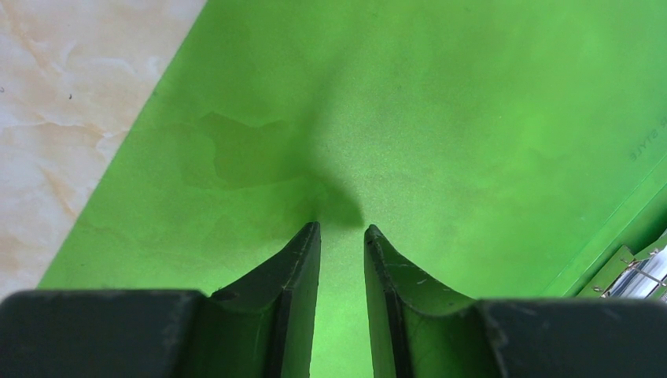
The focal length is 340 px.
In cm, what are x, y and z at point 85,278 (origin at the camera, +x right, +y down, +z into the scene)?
(-10.0, 3.5, 13.2)

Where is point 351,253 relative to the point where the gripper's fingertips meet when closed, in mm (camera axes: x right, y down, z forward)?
(6, 11, 12)

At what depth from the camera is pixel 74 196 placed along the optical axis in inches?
4.75

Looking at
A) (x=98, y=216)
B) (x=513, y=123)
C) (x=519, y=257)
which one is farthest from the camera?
(x=519, y=257)

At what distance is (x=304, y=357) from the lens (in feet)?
0.327

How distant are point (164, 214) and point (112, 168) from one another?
0.081 feet

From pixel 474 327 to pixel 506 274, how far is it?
0.186m

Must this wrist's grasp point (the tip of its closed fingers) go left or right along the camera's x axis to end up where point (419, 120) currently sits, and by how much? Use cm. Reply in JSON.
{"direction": "right", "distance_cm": 3.4}

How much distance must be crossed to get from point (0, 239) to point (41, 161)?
0.034m

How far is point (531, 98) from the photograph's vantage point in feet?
0.512

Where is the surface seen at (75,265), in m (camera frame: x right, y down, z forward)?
(-0.102, 0.030, 0.130)

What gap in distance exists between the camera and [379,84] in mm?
134

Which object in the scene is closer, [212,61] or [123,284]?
[212,61]

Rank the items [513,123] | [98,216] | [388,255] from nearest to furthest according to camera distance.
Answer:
[388,255] → [98,216] → [513,123]

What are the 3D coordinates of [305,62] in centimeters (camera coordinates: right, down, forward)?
(-1.2, -4.6, 12.4)

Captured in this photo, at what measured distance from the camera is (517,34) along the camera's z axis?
142 millimetres

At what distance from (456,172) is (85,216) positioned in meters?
0.154

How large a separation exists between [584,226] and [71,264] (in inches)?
10.12

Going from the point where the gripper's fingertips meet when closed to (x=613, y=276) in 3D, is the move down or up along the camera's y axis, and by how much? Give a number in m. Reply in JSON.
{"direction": "down", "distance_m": 0.037}

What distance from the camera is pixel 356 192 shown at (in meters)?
0.150

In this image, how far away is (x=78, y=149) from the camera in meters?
0.116

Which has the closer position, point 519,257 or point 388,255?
point 388,255

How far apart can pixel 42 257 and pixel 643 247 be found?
32.5cm

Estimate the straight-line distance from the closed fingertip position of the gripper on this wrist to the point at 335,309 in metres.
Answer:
0.048

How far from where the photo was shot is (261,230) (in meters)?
0.145

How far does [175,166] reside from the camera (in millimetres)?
126

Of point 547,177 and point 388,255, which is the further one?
point 547,177
